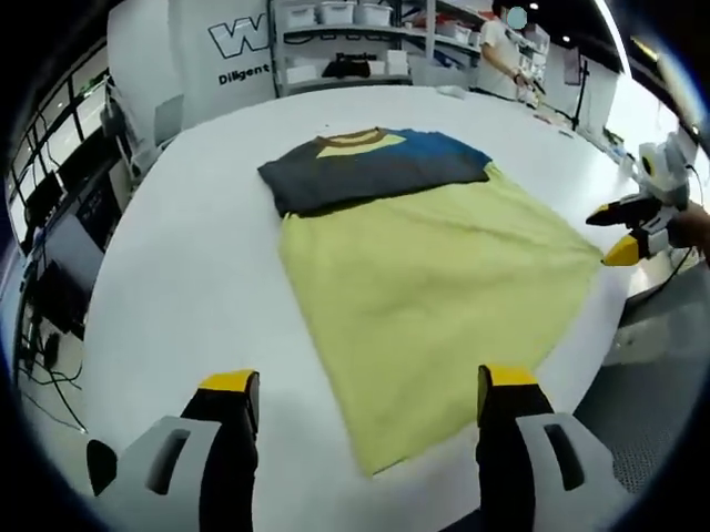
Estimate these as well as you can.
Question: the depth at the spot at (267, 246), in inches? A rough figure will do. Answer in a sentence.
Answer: The z-distance from the camera to the spot at (267, 246) is 8 inches.

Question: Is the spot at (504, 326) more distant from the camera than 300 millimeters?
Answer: no

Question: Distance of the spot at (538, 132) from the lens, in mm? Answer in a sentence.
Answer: In camera coordinates, the spot at (538, 132) has a depth of 589 millimeters.

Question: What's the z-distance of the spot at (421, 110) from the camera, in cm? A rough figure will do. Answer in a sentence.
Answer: The spot at (421, 110) has a depth from the camera of 55 centimeters.

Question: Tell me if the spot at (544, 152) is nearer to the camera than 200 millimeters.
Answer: no

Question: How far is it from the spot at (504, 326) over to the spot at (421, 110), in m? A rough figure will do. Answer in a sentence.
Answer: As the crow flies, the spot at (504, 326) to the spot at (421, 110) is 0.63 meters.

